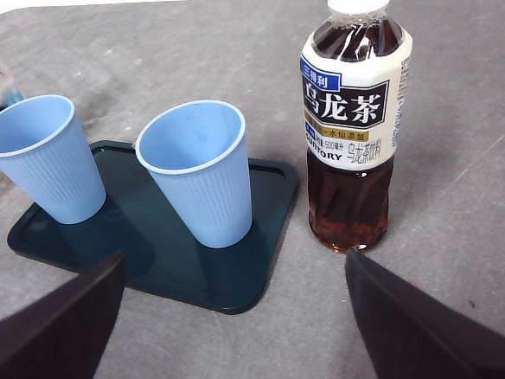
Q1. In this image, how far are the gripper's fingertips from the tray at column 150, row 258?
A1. 9.2 inches

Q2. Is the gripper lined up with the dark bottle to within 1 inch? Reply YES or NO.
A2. NO

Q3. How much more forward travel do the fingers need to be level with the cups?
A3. 7.8 inches

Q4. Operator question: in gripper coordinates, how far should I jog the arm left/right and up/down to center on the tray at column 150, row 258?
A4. left: 2.9 inches, down: 4.8 inches

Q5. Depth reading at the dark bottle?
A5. 8.6 inches

